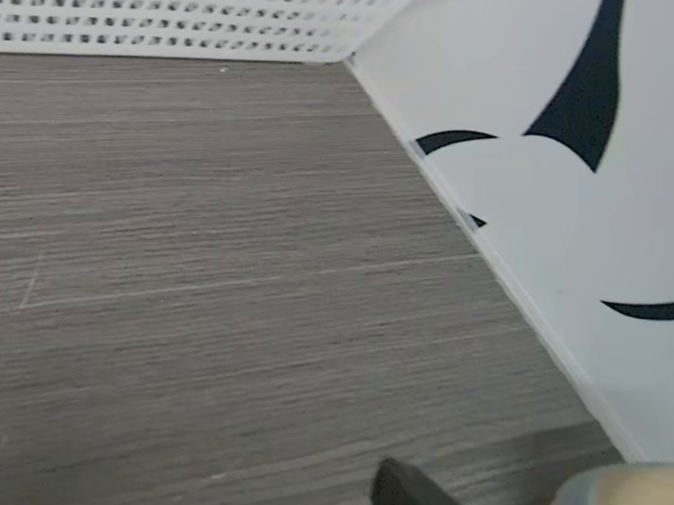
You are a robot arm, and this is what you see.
Find the depth of the surface at (398,124).
(a) 48.3 cm
(b) 10.1 cm
(c) 4.6 cm
(d) 22.1 cm

(a)

Pick the farther one: the surface at (30,475) or the surface at (137,47).
(a) the surface at (137,47)
(b) the surface at (30,475)

(a)

depth of the surface at (157,103)
(a) 19.9 cm
(b) 33.3 cm

(b)

What's the z-distance of the surface at (405,233) from the camera?
(a) 23.9 cm
(b) 86.9 cm
(c) 56.5 cm
(d) 36.8 cm

(d)

Which is the far one, the surface at (79,12) or the surface at (119,466)?
(a) the surface at (79,12)
(b) the surface at (119,466)

(a)

